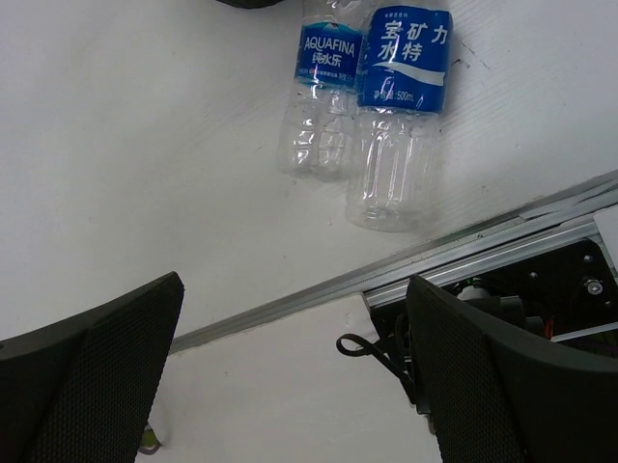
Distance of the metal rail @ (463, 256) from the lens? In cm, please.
33.5cm from the camera.
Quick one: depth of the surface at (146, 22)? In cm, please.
Its depth is about 41.6cm.
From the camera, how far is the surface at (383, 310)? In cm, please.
Approximately 37.5cm.
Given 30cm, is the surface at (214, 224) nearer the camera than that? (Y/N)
N
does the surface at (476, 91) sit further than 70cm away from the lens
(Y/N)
N
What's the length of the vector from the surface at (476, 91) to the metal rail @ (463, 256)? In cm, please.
About 13.8cm, straight-line.
